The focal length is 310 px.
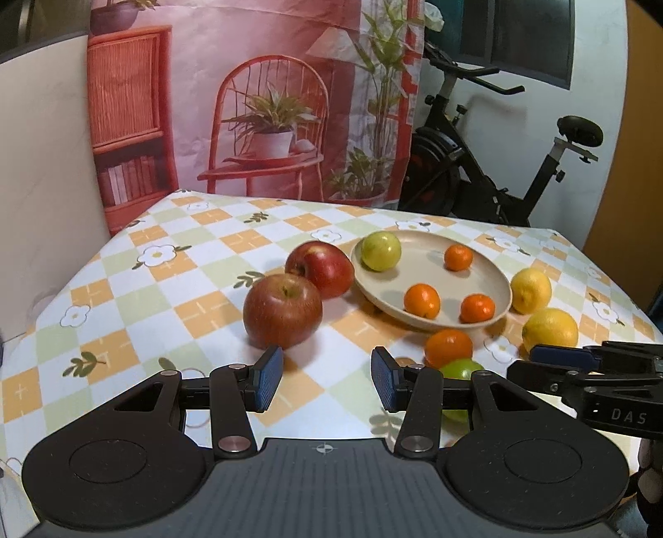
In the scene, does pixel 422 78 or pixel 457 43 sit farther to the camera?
pixel 457 43

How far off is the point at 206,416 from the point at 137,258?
0.263m

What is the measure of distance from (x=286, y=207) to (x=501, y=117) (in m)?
1.371

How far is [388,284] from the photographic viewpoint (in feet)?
1.151

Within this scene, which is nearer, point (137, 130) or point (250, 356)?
point (250, 356)

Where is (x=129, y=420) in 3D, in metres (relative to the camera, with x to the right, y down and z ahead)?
(-0.049, 0.035, 0.061)

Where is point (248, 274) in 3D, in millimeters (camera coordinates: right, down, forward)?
(-90, -7, 355)

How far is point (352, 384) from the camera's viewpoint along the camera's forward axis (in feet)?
0.783

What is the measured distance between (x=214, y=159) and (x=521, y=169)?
1379mm

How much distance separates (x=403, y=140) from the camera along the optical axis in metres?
1.267

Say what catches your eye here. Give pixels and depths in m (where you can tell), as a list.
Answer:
- green fruit (460, 373)
- exercise bike (474, 194): 1.265 m
- beige plate (489, 273): 0.366 m

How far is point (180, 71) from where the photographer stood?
587 mm

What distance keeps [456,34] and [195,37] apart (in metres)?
1.631

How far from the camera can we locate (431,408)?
76 millimetres

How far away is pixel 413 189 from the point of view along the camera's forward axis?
4.812ft

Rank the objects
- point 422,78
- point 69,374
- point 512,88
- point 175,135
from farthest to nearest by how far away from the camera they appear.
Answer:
point 422,78
point 512,88
point 175,135
point 69,374

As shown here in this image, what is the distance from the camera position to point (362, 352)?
0.880ft

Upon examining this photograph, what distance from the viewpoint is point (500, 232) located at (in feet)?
1.754
